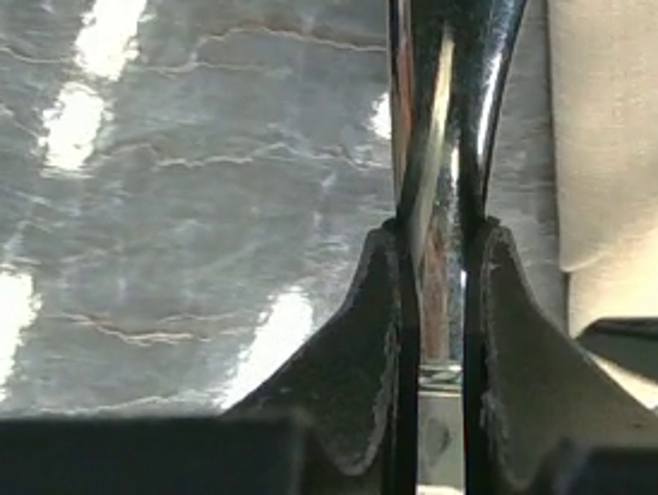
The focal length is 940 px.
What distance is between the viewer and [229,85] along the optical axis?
0.730 ft

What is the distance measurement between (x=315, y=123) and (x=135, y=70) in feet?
0.157

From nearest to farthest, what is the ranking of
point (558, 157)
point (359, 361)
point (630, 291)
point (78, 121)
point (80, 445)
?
point (80, 445) → point (359, 361) → point (78, 121) → point (558, 157) → point (630, 291)

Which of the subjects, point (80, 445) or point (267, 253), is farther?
point (267, 253)

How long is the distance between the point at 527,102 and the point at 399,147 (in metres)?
0.140

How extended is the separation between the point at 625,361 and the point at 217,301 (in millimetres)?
110

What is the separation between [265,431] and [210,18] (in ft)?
0.607

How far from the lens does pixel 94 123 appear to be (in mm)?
217

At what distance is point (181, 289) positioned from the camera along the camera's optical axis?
0.847 feet

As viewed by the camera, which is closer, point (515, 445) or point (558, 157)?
point (515, 445)

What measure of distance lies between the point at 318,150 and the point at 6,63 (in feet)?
0.256

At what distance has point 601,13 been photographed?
0.714 ft

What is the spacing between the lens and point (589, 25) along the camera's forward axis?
8.70 inches

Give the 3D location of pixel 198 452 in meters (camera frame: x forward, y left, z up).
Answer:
(0.035, 0.004, -0.007)

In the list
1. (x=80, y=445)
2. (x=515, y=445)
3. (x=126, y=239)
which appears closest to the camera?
(x=80, y=445)

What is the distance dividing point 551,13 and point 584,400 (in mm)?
167

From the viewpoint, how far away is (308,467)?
39 millimetres

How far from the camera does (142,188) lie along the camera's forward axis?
233 millimetres

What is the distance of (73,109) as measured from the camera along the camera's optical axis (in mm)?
214

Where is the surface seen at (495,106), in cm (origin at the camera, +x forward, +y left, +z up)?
(12.5, -2.3, 1.9)

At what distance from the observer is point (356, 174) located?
25.4cm

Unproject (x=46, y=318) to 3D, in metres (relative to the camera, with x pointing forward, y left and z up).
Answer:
(0.248, 0.069, -0.017)

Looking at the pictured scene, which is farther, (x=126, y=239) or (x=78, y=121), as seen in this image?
(x=126, y=239)
